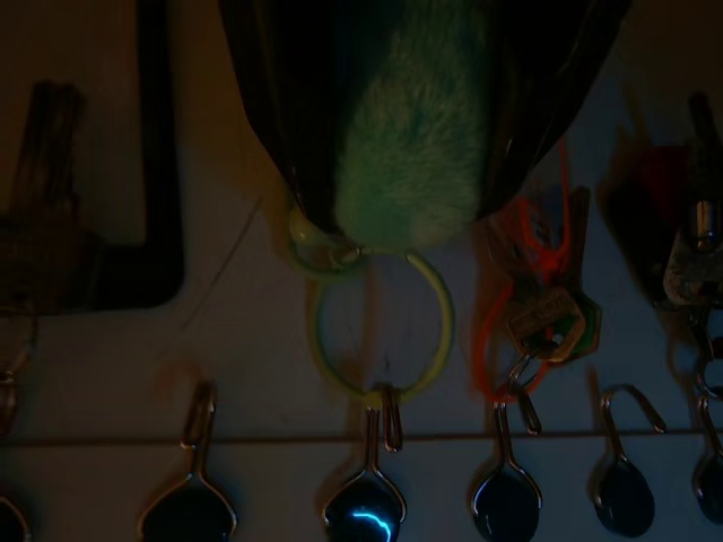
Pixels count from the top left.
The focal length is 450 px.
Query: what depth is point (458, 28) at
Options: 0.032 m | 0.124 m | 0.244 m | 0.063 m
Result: 0.063 m
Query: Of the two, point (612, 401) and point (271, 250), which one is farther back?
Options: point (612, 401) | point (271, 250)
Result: point (612, 401)
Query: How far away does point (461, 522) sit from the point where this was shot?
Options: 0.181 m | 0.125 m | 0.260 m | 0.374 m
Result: 0.125 m
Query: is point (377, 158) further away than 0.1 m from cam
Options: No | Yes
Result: No
